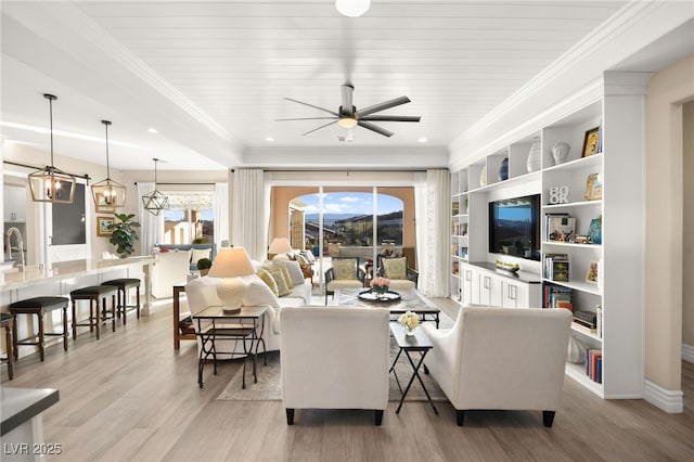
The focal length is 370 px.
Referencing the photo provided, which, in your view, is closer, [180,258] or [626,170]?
[626,170]

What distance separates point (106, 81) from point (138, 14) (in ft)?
2.63

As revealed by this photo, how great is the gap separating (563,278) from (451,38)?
249cm

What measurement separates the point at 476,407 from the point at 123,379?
299 centimetres

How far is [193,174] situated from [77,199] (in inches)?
85.8

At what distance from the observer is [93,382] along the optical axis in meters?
3.26

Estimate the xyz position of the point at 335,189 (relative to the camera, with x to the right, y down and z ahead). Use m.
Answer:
(-0.23, -0.84, 7.55)

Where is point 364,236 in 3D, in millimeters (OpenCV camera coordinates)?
(365, 122, 7621)

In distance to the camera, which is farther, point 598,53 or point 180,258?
point 180,258

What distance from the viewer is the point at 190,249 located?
771 centimetres

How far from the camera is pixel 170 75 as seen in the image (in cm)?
347

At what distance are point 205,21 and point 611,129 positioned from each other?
10.4 ft

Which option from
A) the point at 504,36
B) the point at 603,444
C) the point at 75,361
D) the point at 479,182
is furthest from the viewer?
the point at 479,182

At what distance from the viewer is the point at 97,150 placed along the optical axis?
6.23m

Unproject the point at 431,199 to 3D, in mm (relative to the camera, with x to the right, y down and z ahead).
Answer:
(1608, -612, 7141)

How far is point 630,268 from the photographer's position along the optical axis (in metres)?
2.93

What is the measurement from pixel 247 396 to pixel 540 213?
3600mm

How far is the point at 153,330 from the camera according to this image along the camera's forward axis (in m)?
4.89

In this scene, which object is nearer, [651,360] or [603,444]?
[603,444]

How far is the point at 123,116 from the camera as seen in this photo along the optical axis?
440 centimetres

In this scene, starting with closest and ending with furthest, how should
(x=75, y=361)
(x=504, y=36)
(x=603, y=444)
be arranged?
1. (x=603, y=444)
2. (x=504, y=36)
3. (x=75, y=361)

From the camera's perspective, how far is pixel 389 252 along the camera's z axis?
7.57 metres

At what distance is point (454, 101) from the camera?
13.9ft
